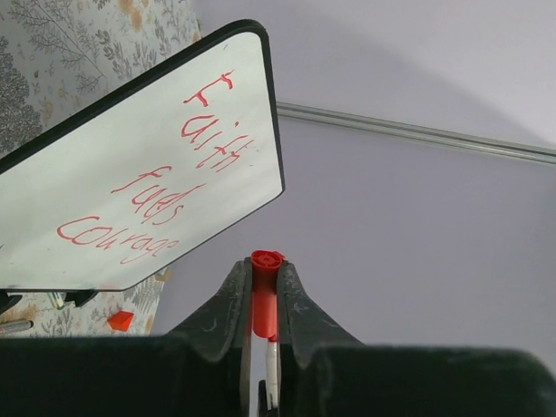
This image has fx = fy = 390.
What's the front-to-back distance from point (14, 84) to point (482, 134), relative to the camera? Answer in a sentence. -> It's 62.0 cm farther away.
What's nearer the camera in this picture, point (425, 66) or point (327, 135)? Answer in a sentence. -> The closer one is point (425, 66).
Point (327, 247) — depth? Tell me briefly. -> About 94.0 cm.
